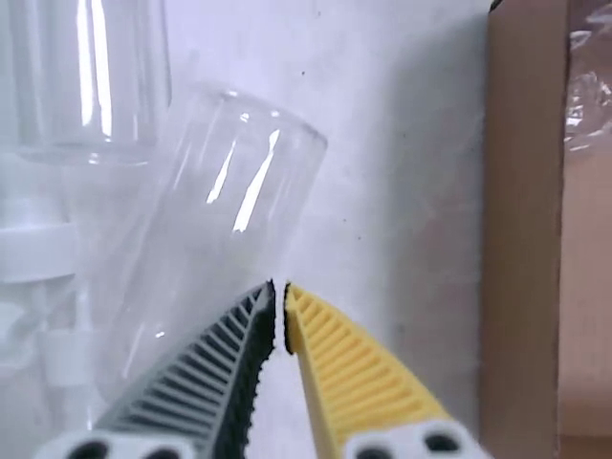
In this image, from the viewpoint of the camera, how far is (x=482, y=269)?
0.152 m

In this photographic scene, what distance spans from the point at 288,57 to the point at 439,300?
99 mm

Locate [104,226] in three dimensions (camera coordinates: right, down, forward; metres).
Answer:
(-0.070, -0.001, 0.149)

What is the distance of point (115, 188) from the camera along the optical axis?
5.88 inches

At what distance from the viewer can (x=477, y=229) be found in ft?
0.494

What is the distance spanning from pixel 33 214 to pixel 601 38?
0.204m

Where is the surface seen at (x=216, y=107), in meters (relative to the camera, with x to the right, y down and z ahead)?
(-0.031, -0.042, 0.149)

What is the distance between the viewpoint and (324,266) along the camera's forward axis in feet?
0.494

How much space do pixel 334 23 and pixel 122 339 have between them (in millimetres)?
132

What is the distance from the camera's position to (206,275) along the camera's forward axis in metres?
0.151

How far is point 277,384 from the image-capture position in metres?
0.152

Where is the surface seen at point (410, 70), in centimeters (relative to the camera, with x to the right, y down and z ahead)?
(3.6, -5.5, 15.0)

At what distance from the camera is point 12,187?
0.148 metres

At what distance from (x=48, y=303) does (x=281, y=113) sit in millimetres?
104

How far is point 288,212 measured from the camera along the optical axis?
150 mm

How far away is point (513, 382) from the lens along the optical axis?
128 mm

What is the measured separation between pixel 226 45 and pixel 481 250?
0.372 ft

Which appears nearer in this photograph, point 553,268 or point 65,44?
point 553,268

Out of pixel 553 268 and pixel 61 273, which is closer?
pixel 553 268

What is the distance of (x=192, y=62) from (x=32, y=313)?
0.336 feet
